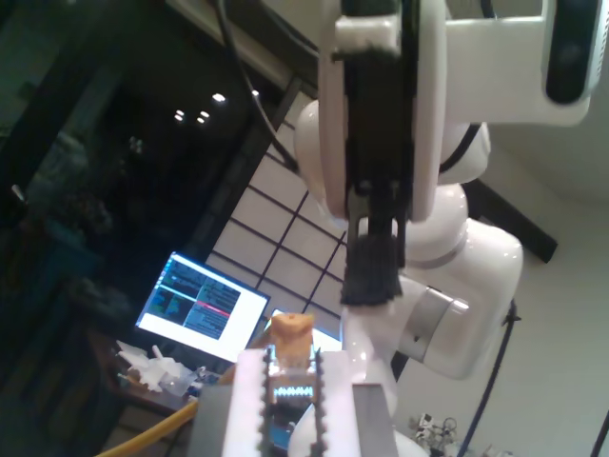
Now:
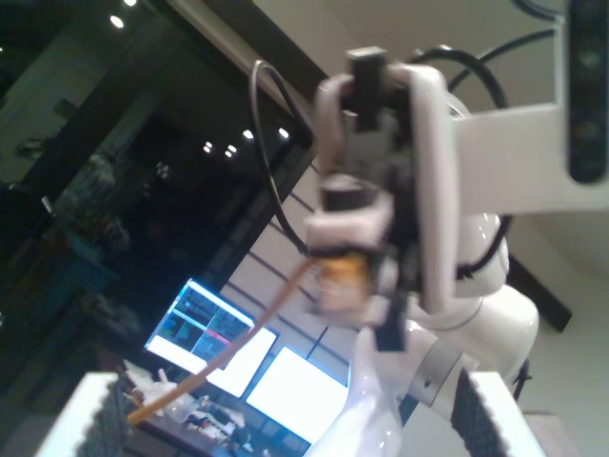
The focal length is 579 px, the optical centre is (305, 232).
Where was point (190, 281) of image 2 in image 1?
[174, 254]
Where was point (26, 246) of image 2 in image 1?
[3, 236]
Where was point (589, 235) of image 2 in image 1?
[570, 166]
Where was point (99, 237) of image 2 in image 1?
[77, 220]
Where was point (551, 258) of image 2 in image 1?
[534, 193]
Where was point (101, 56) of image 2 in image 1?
[55, 33]
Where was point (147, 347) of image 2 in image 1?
[138, 325]
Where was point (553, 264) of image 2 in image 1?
[536, 199]
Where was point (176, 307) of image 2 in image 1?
[163, 283]
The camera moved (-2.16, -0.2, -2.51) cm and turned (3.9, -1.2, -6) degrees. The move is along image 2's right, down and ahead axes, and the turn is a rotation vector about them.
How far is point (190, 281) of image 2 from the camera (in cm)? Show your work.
In image 1: (174, 254)
Lens distortion: small
Without the rotation = (174, 254) rotated by (-3.9, 1.2, 6) degrees = (183, 280)
Parallax in x = 183 − 190 = -7 px, too small to triangulate
Depth ≈ 210.0 cm
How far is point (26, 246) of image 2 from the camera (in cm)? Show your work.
In image 1: (3, 236)
Lens distortion: small
Without the rotation = (3, 236) rotated by (-3.9, 1.2, 6) degrees = (17, 244)
Parallax in x = 17 − 26 = -9 px, too small to triangulate
Depth ≈ 252.2 cm
